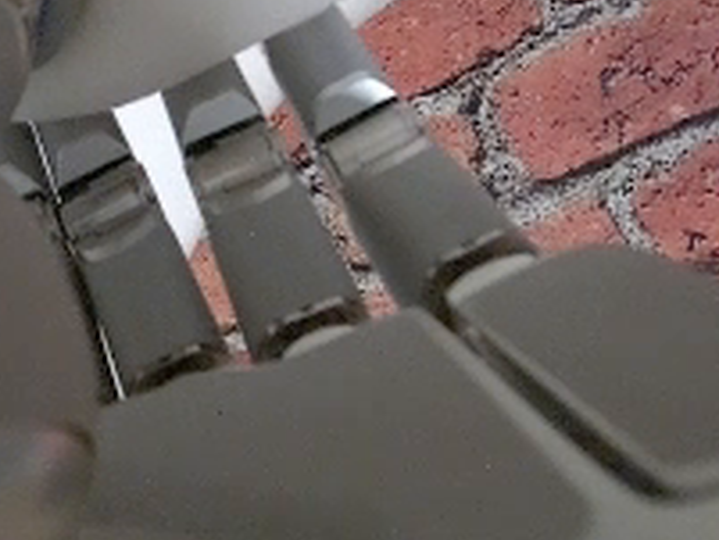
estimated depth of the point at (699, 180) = 45.7 cm.
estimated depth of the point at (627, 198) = 46.7 cm.
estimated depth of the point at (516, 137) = 47.1 cm.
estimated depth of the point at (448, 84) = 47.3 cm.
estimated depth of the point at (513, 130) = 47.1 cm.
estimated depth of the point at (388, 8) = 46.7 cm.
